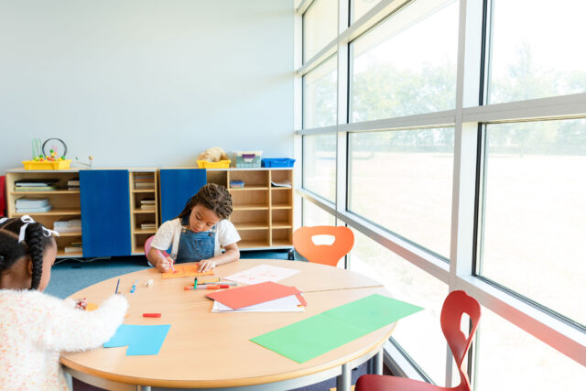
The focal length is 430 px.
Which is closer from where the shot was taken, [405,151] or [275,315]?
[275,315]

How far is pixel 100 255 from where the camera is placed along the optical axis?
15.8ft

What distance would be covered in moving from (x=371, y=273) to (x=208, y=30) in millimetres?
3669

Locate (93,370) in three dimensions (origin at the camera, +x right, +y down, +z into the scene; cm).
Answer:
(-58, 51, 126)

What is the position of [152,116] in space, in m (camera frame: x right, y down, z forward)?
(-1.71, -0.96, 5.24)

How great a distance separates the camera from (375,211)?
3129 millimetres

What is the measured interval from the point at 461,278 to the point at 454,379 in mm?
465

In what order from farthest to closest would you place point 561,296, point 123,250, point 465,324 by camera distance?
point 123,250 → point 465,324 → point 561,296

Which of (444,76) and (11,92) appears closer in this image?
(444,76)

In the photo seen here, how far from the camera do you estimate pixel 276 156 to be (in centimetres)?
557

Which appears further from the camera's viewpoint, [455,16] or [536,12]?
[455,16]

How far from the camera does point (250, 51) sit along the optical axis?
5.37 metres

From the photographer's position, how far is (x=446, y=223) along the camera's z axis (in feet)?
7.23

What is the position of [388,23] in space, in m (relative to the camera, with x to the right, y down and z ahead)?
(0.64, -1.15, 2.87)

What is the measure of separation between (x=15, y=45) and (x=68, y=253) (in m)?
2.44

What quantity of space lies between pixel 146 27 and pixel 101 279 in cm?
296

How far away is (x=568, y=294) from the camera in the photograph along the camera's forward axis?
1.42 m

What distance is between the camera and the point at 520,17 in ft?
5.31

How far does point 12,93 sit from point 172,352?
488cm

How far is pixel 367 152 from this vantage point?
10.8 feet

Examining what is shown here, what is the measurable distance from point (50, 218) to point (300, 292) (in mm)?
4410

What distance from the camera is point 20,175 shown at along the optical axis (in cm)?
484

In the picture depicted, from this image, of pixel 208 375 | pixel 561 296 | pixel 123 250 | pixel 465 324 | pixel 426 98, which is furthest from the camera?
pixel 123 250
